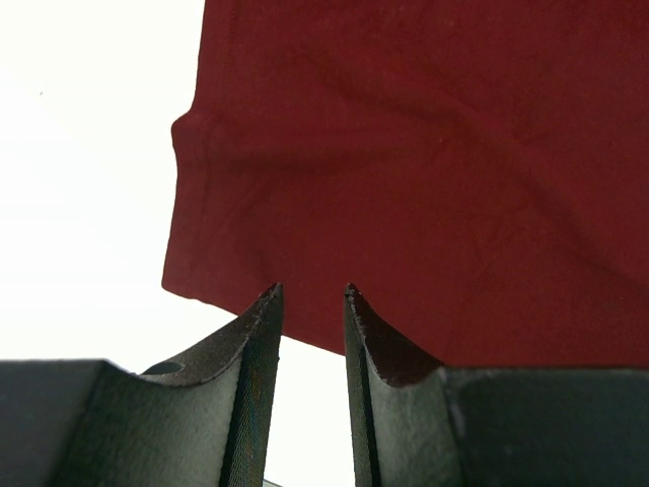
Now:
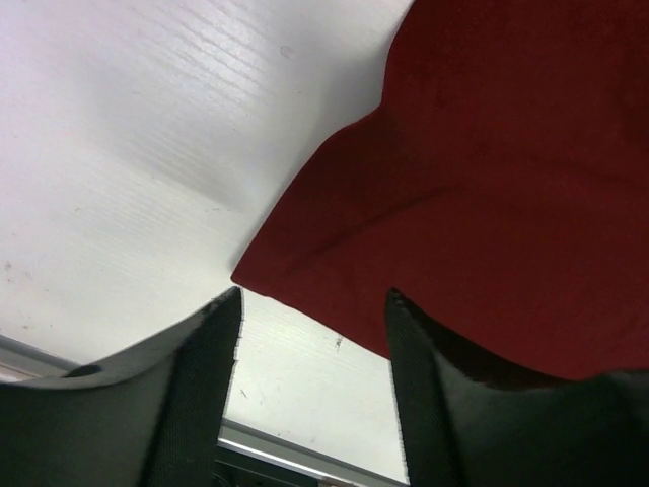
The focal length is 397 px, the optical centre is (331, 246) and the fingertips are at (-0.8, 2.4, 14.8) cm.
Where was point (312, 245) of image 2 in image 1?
[199, 243]
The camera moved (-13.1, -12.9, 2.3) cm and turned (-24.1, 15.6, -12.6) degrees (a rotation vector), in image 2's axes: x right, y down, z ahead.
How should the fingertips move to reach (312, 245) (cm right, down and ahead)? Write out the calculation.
In image 1: (199, 243)
Lens distortion: small
Without the rotation = (199, 243) rotated by (24.1, -15.6, 12.6) degrees = (62, -4)
Disparity in x = 62 - 312 = -250 px
Pixels from centre = 62 - 331 = -269 px
Depth = (focal length × move right - pixels from centre × move ahead) / disparity = (397 × (-13.1) - (-269) × 2.3) / (-250) = (-5200.7 - (-618.7)) / (-250) = -4582 / (-250) = 18.3 cm
Right of the camera = (x - centre x) × depth / focal length = (312 - 331) × 18.3 / 397 = -0.9 cm
Down from the camera = (y - centre y) × depth / focal length = (245 - 246) × 18.3 / 397 = 0.0 cm
From the fingertips = (right, down, depth) - fingertips = (-0.9, 0.0, 18.3) - (-0.8, 2.4, 14.8) = (-0.1, -2.4, 3.5) cm
Between the fingers? no
